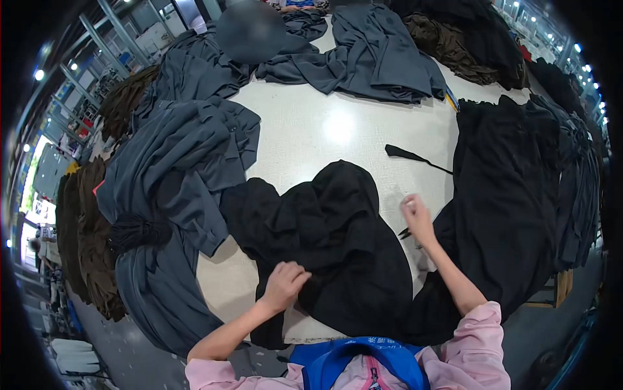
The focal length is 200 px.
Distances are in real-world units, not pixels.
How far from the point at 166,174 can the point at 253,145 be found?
1.021 feet

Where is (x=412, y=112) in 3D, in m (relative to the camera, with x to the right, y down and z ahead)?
(0.376, -0.340, 0.622)

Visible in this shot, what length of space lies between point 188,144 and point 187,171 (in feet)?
0.272

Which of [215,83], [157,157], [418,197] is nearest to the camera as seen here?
[418,197]

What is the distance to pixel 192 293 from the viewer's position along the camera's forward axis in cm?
44.8

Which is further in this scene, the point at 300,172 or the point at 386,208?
the point at 300,172

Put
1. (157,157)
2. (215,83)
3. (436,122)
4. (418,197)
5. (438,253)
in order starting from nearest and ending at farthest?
(438,253), (418,197), (157,157), (436,122), (215,83)

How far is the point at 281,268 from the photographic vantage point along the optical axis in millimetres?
394

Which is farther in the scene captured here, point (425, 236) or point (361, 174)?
point (361, 174)

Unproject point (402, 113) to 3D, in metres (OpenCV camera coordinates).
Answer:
(0.335, -0.332, 0.626)

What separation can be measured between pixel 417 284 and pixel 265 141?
2.103 ft

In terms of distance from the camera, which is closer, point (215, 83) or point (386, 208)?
point (386, 208)

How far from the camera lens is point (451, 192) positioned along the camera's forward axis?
1.655ft

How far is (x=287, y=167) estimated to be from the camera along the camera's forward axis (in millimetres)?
605

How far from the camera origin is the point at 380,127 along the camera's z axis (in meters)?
0.611

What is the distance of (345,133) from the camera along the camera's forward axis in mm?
622

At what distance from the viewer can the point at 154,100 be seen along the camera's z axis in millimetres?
798

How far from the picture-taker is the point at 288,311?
458mm

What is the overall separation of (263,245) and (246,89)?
0.702 meters

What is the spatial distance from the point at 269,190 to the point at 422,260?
18.07 inches

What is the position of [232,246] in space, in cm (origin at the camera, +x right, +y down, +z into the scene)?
(-22.4, 12.1, 53.1)

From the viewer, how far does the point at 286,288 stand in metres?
0.370

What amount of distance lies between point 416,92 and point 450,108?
177 mm
